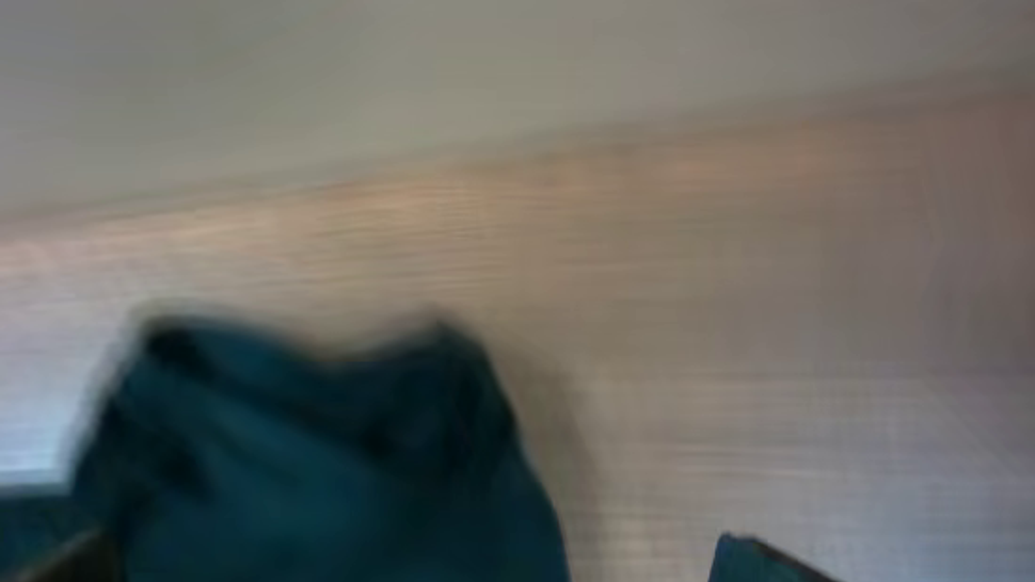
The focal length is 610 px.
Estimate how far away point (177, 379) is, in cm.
22.0
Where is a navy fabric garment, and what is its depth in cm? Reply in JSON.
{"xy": [313, 492], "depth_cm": 20.3}
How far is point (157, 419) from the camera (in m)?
0.220
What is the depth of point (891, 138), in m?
0.206
